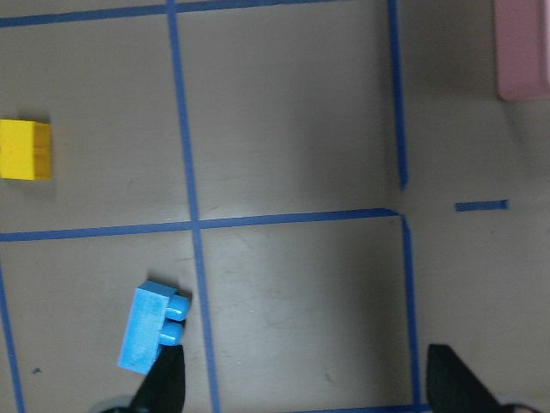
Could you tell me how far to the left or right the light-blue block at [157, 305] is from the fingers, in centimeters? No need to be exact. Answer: left: 15
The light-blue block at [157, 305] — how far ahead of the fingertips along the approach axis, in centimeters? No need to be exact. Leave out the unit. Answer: 27
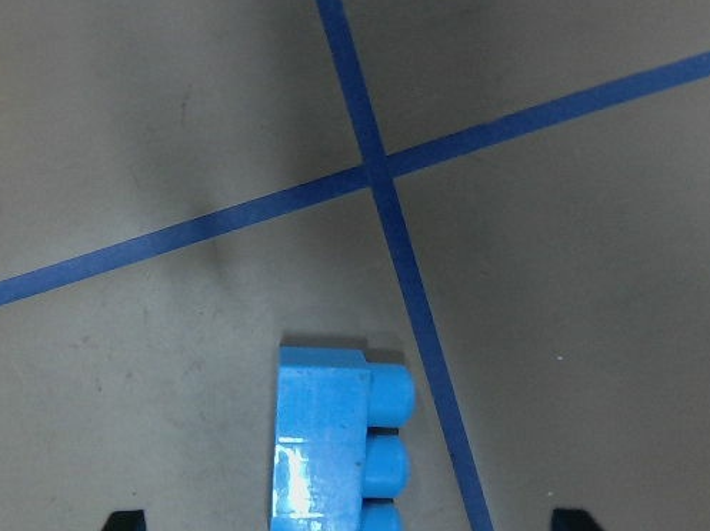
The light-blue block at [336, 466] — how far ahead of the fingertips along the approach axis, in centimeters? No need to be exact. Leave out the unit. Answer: 11
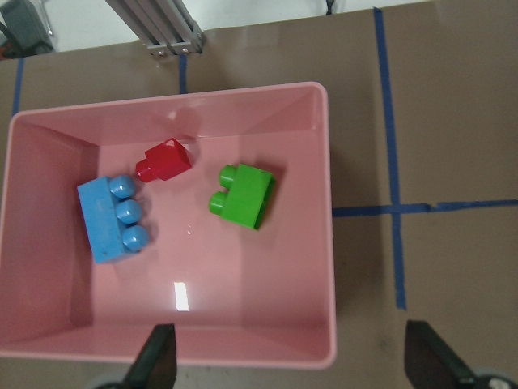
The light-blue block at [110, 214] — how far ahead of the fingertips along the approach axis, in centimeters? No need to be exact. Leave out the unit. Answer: 27
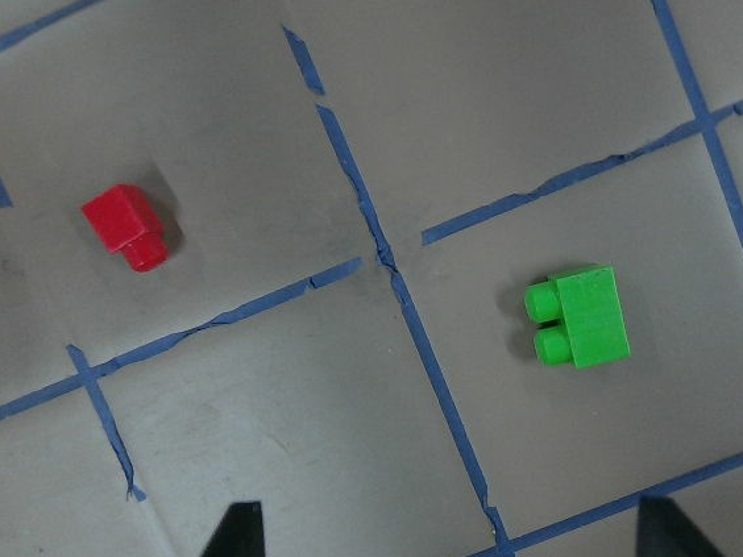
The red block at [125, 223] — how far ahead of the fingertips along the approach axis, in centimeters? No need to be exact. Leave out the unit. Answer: 26
